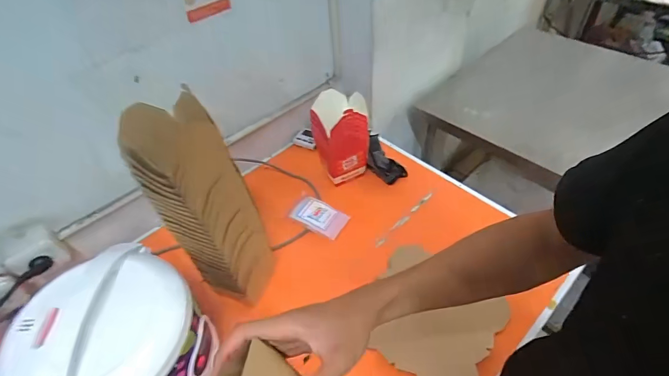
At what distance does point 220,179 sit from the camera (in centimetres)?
55.8

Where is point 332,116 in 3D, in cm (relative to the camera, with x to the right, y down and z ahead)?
(-0.4, -17.2, 88.9)

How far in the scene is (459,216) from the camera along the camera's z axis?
91.1 cm

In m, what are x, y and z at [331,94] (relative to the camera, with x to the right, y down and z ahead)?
(-0.007, -0.222, 0.869)

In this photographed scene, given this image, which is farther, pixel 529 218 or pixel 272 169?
pixel 272 169

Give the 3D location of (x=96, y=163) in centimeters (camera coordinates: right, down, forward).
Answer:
(-47.2, -4.8, 72.9)

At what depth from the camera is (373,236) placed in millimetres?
892

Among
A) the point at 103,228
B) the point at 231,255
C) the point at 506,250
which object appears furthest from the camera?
the point at 103,228

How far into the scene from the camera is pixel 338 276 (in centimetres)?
87.1

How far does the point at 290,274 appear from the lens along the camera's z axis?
84.9 centimetres

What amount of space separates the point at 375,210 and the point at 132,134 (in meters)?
0.58

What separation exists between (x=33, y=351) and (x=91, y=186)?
0.36m

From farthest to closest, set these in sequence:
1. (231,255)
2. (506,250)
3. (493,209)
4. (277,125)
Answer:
1. (277,125)
2. (493,209)
3. (231,255)
4. (506,250)

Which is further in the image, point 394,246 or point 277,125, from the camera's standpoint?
point 277,125

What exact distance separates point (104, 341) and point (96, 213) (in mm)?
378

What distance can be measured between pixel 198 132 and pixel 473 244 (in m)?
0.38

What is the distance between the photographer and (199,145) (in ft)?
1.65

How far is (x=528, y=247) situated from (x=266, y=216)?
718 mm

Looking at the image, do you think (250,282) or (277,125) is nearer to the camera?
(250,282)

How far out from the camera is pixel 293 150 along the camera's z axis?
3.450ft

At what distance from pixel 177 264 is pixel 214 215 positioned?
337mm

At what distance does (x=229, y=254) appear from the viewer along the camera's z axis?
600 millimetres

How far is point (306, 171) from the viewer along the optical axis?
1004 millimetres
